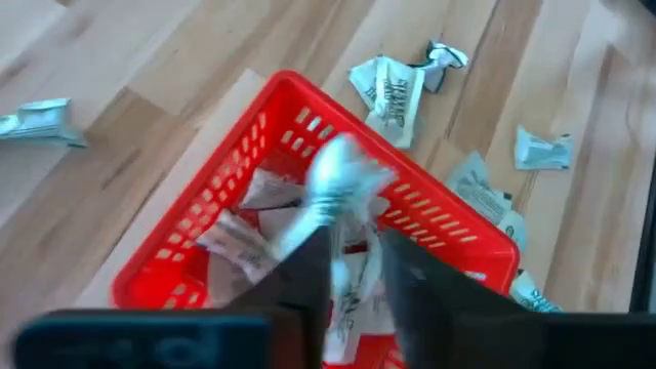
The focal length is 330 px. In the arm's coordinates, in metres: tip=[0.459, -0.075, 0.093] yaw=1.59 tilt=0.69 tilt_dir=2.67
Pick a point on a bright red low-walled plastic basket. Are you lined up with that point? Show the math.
Bright red low-walled plastic basket: pixel (292, 118)
Going straight down, the gripper lands at: (293, 257)
Offset right in the picture ≈ -0.013 m
Offset up in the picture ≈ 0.065 m
Picture right, in the arm's axes = (cos(yaw), sin(yaw)) = (cos(1.59), sin(1.59)) = (-0.019, 1.000)
Picture up, in the arm's axes = (-sin(yaw), cos(yaw)) = (-1.000, -0.019)
Move = offset right × picture right + offset up × picture up = -0.013 × (-0.019, 1.000) + 0.065 × (-1.000, -0.019) = (-0.065, -0.014) m
New position = tip + move = (0.459, -0.075) + (-0.065, -0.014) = (0.394, -0.089) m
Distance to move = √((-0.065)² + (-0.014)²) = 0.066 m
Lined up (within 0.02 m)? 0.066 ≥ 0.02, so no
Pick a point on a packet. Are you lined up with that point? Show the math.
Packet: pixel (540, 154)
Going straight down, the gripper lands at: (293, 257)
Offset right in the picture ≈ 0.198 m
Offset up in the picture ≈ 0.081 m
Picture right, in the arm's axes = (cos(yaw), sin(yaw)) = (cos(1.59), sin(1.59)) = (-0.019, 1.000)
Picture up, in the arm's axes = (-sin(yaw), cos(yaw)) = (-1.000, -0.019)
Move = offset right × picture right + offset up × picture up = 0.198 × (-0.019, 1.000) + 0.081 × (-1.000, -0.019) = (-0.085, 0.196) m
New position = tip + move = (0.459, -0.075) + (-0.085, 0.196) = (0.374, 0.121) m
Distance to move = √((-0.085)² + 0.196²) = 0.214 m
Lined up (within 0.02 m)? 0.214 ≥ 0.02, so no
